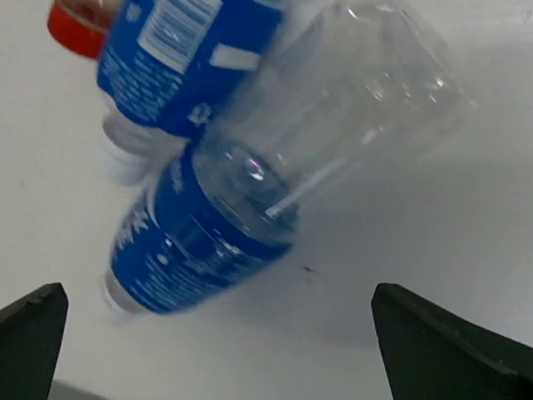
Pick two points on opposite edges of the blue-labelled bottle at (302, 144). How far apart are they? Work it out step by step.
Physical size ≈ 19.4 cm
Edges: (118, 309), (431, 30)
Size in the image = √((431 − 118)² + (309 − 30)²) = 419 px
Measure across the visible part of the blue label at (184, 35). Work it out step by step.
Physical size ≈ 5.8 cm
Edges: (123, 5), (252, 70)
Size in the image = √((252 − 123)² + (70 − 5)²) = 144 px
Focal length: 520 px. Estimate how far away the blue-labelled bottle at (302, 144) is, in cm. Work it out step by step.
Distance from the camera = focal length × physical size ÷ size in the image = 520 × 19.4 ÷ 419 = 24.1 cm
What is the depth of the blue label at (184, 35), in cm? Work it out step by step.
Distance from the camera = focal length × physical size ÷ size in the image = 520 × 5.8 ÷ 144 = 20.9 cm
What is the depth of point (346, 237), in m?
0.243
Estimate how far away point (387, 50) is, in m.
0.217
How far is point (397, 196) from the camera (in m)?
0.227
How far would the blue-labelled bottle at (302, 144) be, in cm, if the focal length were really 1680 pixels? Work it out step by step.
Distance from the camera = focal length × physical size ÷ size in the image = 1680 × 19.4 ÷ 419 = 77.8 cm
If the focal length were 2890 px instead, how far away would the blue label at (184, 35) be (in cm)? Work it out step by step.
Distance from the camera = focal length × physical size ÷ size in the image = 2890 × 5.8 ÷ 144 = 116.4 cm
